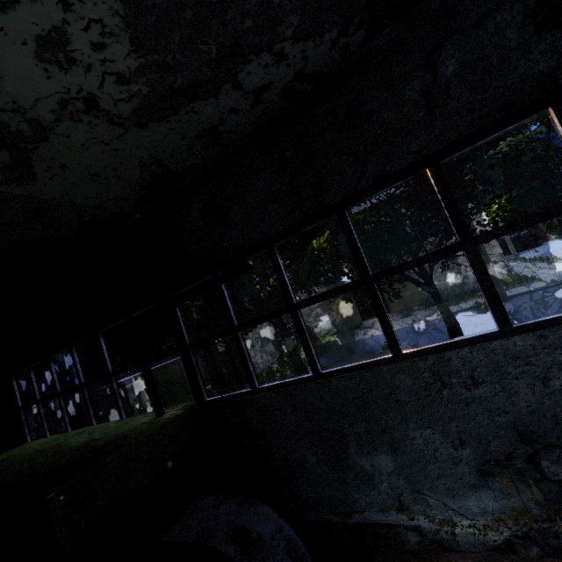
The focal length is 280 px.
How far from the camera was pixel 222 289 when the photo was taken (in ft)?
17.4

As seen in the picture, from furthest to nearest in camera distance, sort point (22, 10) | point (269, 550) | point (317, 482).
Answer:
point (317, 482)
point (269, 550)
point (22, 10)

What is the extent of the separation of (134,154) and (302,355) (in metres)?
21.1

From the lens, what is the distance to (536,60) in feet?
10.3

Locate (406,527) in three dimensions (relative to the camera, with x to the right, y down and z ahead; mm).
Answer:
(1809, 3561, 4062)

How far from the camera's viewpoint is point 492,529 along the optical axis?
11.8ft

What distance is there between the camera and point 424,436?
3.88 meters

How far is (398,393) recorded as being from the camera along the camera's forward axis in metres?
4.00

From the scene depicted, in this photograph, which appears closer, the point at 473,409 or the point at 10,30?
the point at 10,30

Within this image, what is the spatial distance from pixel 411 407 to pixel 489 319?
44.2ft

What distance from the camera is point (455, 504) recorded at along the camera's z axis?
3.77 m

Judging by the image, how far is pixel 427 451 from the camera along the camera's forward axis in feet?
12.7

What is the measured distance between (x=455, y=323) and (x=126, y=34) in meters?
10.1

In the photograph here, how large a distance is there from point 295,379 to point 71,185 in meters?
4.84

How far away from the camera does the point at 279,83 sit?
159 inches

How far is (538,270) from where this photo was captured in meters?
22.5

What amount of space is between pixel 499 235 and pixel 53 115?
550cm

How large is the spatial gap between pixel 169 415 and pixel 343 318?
75.1ft

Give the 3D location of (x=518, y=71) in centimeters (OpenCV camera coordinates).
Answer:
(272, -240, 321)

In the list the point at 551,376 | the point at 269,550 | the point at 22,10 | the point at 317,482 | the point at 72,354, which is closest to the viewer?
the point at 22,10

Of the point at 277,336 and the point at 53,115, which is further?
the point at 277,336

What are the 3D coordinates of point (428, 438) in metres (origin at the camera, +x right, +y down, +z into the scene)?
(2.02, 2.17, 3.87)
